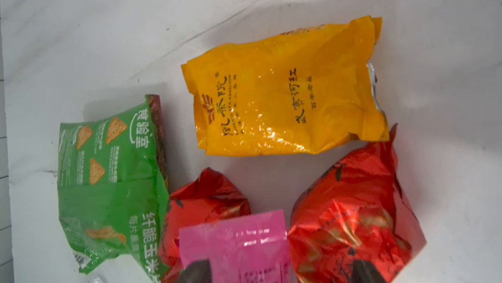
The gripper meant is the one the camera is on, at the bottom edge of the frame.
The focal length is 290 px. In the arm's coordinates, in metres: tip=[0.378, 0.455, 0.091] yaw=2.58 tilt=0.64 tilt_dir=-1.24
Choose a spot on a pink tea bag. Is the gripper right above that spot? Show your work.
Pink tea bag: at (245, 247)
Going straight down, the gripper lands at: (316, 241)
Offset right in the picture: about -0.028 m
Offset up in the picture: about -0.005 m
Picture right, in the arm's axes = (cos(yaw), sin(yaw)) = (cos(2.58), sin(2.58)) = (-0.846, 0.533)
Picture up, in the arm's axes = (-sin(yaw), cos(yaw)) = (-0.533, -0.846)
Move = offset right * picture right + offset up * picture up = -0.028 * (-0.846, 0.533) + (-0.005) * (-0.533, -0.846) = (0.026, -0.011) m
Goal = tip + move = (0.378, 0.455) + (0.026, -0.011) = (0.404, 0.444) m
Distance to move = sqrt(0.026^2 + (-0.011)^2) = 0.028 m
Lined up (within 0.02 m)? 0.028 >= 0.02, so no
